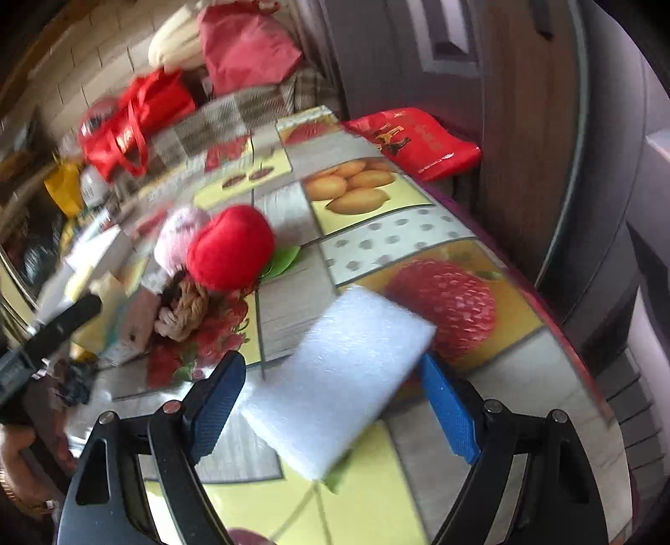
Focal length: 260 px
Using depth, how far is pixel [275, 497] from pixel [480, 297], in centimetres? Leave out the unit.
15.2
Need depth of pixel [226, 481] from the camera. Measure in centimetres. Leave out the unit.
9.9
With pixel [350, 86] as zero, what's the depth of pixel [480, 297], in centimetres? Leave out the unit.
-41.4
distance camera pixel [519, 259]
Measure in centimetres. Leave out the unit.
28.8
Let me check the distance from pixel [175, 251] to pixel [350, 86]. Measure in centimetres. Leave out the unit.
63.6
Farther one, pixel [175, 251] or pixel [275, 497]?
pixel [175, 251]
